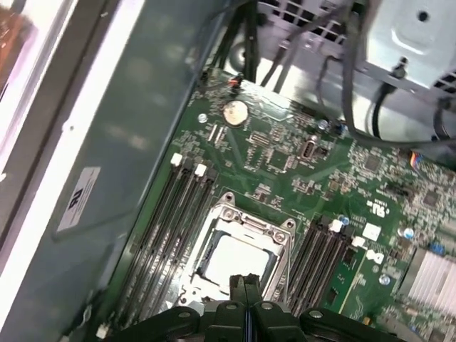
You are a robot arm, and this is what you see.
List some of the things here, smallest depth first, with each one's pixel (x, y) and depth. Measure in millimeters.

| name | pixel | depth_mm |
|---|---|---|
| black cable | [350, 47] | 166 |
| black cable | [339, 11] | 202 |
| black cable | [440, 131] | 226 |
| silver heatsink | [429, 281] | 229 |
| silver coin cell battery | [235, 112] | 232 |
| black RAM slot | [321, 250] | 234 |
| black RAM slot | [158, 236] | 234 |
| black RAM slot | [176, 227] | 236 |
| green motherboard | [366, 219] | 239 |
| black cable | [385, 89] | 247 |
| black cable | [251, 55] | 249 |
| black cable | [323, 70] | 252 |
| black cable | [229, 35] | 254 |
| black cable | [233, 29] | 254 |

